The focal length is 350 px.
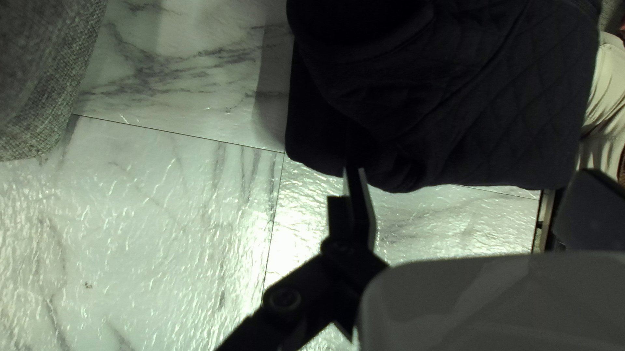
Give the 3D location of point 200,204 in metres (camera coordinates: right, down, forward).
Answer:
(-0.075, 0.014, 0.232)

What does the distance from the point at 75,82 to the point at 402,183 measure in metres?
0.18

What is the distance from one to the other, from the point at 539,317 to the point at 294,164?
0.684 feet

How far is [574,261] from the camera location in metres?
0.08

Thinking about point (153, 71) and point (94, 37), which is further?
point (153, 71)

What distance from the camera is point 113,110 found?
0.675 feet

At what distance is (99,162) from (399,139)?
172 millimetres

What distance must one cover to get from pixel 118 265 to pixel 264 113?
0.13 metres

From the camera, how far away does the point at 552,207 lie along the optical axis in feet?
1.32

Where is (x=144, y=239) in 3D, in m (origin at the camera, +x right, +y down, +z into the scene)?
(-0.106, 0.034, 0.219)

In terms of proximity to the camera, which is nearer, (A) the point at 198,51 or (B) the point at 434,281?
(B) the point at 434,281

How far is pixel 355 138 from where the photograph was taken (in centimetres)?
19.7

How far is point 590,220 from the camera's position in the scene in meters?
0.13

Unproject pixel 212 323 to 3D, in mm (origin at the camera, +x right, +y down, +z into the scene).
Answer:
(-70, 97, 243)

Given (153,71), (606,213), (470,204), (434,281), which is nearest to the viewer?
(434,281)

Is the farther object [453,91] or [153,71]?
[153,71]

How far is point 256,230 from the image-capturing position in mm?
252

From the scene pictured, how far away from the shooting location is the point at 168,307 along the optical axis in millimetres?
229

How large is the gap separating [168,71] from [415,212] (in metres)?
0.23

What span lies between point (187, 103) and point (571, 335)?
0.720 ft

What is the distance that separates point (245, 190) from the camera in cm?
24.6

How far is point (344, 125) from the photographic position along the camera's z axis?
0.687ft

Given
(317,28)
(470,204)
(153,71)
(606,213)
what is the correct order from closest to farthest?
(606,213)
(317,28)
(153,71)
(470,204)
